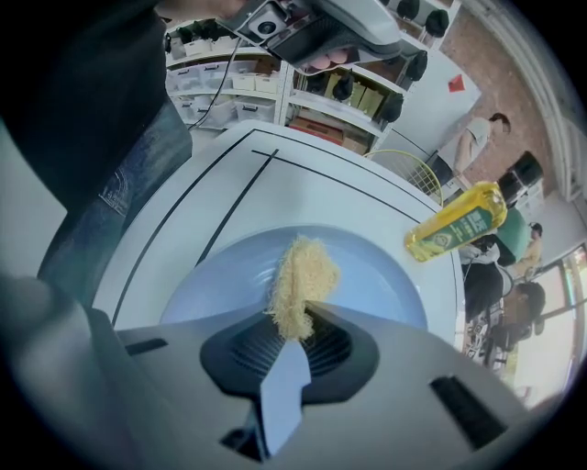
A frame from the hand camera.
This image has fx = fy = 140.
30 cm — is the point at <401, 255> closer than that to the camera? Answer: yes
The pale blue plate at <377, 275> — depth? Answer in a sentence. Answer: The distance between the camera and the pale blue plate at <377, 275> comes out to 13.6 cm.
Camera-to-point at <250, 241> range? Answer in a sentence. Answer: From where the picture was taken, the point at <250, 241> is about 11.3 cm away.
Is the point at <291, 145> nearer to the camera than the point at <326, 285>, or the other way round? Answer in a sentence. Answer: Of the point at <326, 285> and the point at <291, 145>, the camera is closer to the point at <326, 285>.
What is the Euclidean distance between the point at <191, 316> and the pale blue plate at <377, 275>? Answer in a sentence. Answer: As the crow flies, the point at <191, 316> to the pale blue plate at <377, 275> is 18.7 cm.
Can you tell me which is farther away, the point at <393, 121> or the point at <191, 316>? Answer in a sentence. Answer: Given the point at <393, 121> and the point at <191, 316>, the farther one from the lens is the point at <393, 121>.
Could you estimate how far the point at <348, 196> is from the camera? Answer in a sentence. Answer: The depth of the point at <348, 196> is 20.6 cm.
